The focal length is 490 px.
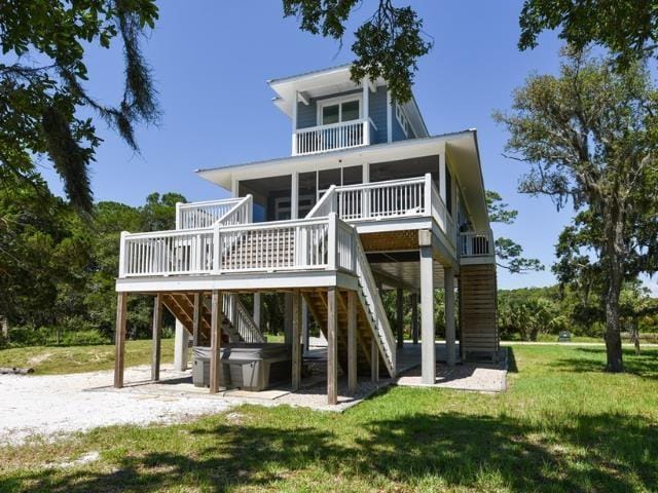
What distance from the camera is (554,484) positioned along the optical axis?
14.3ft

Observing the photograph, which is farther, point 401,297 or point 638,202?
point 401,297

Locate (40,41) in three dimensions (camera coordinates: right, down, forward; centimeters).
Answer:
(-209, -149, 353)

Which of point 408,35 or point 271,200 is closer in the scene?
point 408,35

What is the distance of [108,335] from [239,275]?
2118cm

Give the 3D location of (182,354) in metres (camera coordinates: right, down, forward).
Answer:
(-3.98, 2.95, 13.22)

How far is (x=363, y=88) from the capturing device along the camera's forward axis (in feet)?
49.3

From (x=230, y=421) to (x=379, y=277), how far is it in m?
13.2

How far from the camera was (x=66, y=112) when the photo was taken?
135 inches

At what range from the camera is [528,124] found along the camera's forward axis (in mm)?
15039

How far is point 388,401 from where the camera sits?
8.52 meters

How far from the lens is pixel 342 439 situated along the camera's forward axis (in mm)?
5977

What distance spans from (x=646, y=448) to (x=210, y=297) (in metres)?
9.96

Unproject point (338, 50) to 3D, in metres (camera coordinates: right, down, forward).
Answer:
(0.13, -2.53, 6.29)

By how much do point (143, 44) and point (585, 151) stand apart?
46.1 feet

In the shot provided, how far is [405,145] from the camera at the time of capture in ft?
40.4

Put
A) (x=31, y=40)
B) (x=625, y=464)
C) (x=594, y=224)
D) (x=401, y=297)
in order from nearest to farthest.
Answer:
(x=31, y=40), (x=625, y=464), (x=594, y=224), (x=401, y=297)

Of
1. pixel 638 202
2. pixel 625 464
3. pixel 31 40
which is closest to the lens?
pixel 31 40

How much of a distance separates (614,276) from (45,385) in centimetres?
1466

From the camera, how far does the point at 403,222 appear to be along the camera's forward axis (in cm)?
1059

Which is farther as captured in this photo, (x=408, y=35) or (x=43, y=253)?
(x=43, y=253)

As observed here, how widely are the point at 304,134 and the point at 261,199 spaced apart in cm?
285

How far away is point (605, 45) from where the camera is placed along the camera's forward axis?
21.5 ft
